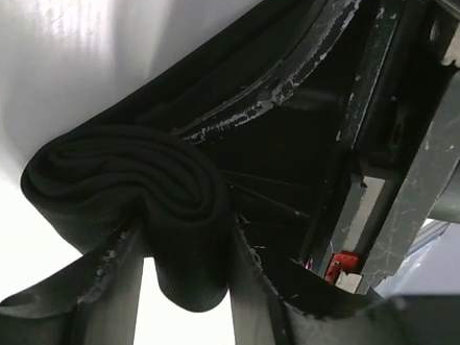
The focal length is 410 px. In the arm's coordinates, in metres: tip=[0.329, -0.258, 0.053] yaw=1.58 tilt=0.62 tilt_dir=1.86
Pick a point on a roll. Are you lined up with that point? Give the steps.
Roll: pixel (127, 170)
Where the gripper would land if lowered vertically: (183, 220)
Gap right in the picture ≈ -0.011 m
Gap up in the picture ≈ 0.017 m
Picture right, in the arm's axes = (cos(yaw), sin(yaw)) = (cos(1.58), sin(1.58)) = (-0.009, 1.000)
Picture up, in the arm's axes = (-sin(yaw), cos(yaw)) = (-1.000, -0.009)
Move = gap right * picture right + gap up * picture up = -0.011 * (-0.009, 1.000) + 0.017 * (-1.000, -0.009) = (-0.017, -0.011) m
New position = tip + move = (0.329, -0.258) + (-0.017, -0.011) = (0.312, -0.269) m
Distance to move = sqrt((-0.017)^2 + (-0.011)^2) = 0.02025 m
Lined up (within 0.02 m)? 0.02025 >= 0.02, so no
